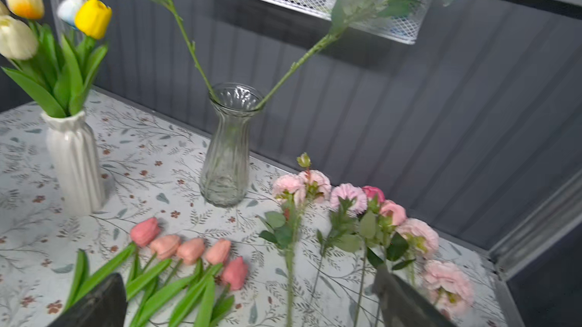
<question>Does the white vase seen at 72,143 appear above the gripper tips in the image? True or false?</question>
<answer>True.</answer>
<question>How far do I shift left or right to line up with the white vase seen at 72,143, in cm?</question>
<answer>26.3 cm left, approximately.</answer>
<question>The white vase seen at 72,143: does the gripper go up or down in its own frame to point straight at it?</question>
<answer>Shift down.</answer>
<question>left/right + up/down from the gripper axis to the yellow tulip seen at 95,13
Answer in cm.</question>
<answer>Shift 19.6 cm left and 7.9 cm up.</answer>
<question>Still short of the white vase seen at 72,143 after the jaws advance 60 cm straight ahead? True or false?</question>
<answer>False</answer>
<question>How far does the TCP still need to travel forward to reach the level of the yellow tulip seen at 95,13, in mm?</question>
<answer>277 mm in the pointing direction.</answer>
